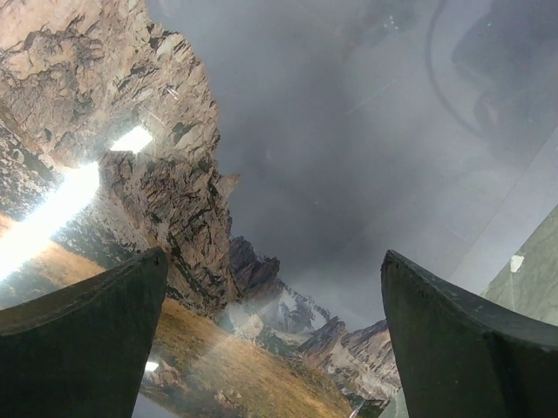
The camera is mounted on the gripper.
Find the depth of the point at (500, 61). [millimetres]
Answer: The camera is 164 millimetres from the point at (500, 61).
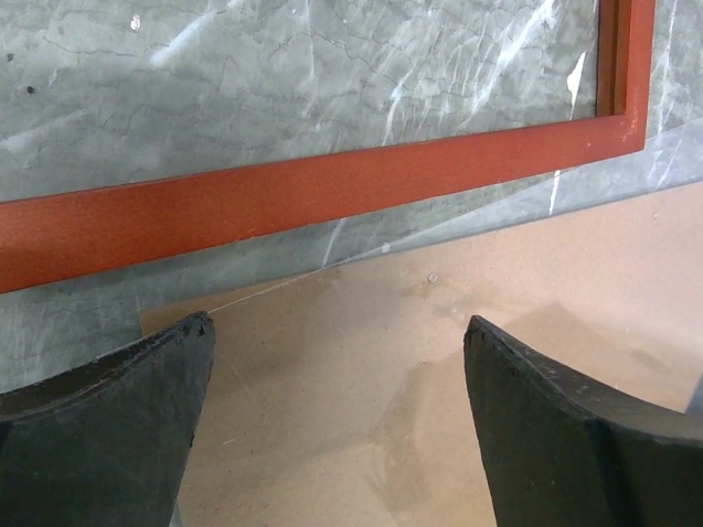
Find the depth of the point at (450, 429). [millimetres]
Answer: The camera is 227 millimetres from the point at (450, 429).
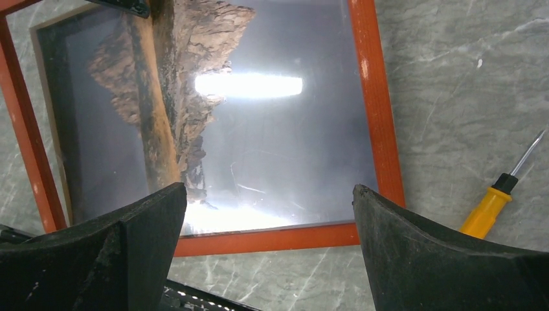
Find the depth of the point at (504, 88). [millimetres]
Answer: The camera is 248 millimetres from the point at (504, 88).
